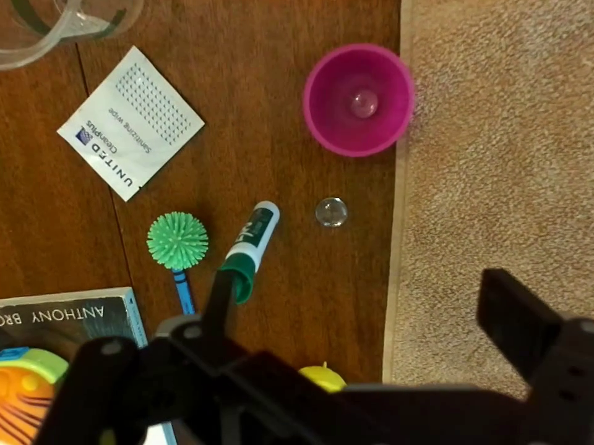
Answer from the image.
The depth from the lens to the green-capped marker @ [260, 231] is 25.0 cm.
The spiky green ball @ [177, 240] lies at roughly 28.5 cm from the camera.
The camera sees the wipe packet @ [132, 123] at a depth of 29.0 cm.
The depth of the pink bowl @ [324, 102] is 26.8 cm.
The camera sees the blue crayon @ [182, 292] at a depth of 32.3 cm.
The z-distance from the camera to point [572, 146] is 27.4 cm.
